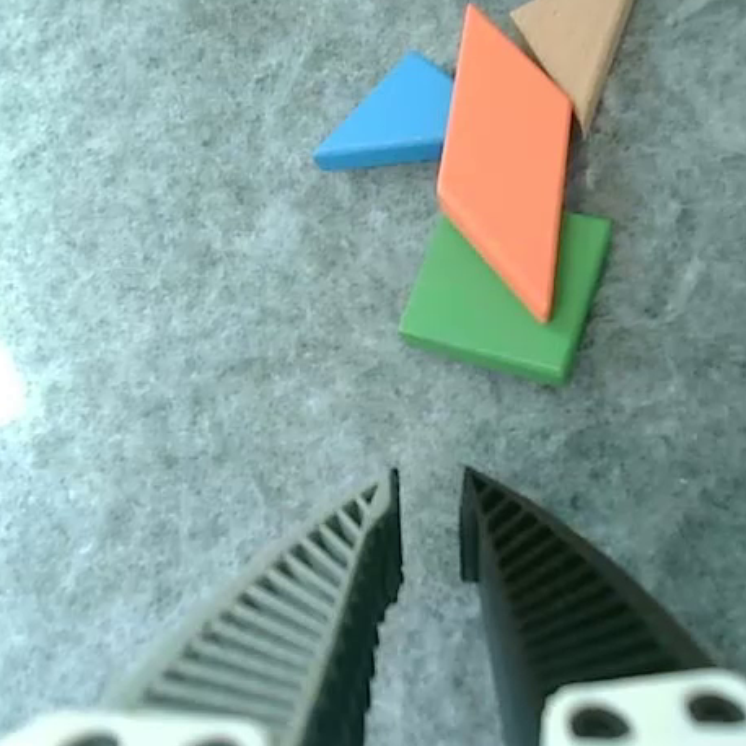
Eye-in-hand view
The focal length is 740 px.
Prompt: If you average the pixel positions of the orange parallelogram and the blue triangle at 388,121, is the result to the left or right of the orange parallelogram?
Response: left

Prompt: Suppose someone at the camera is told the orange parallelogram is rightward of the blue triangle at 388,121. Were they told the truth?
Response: yes

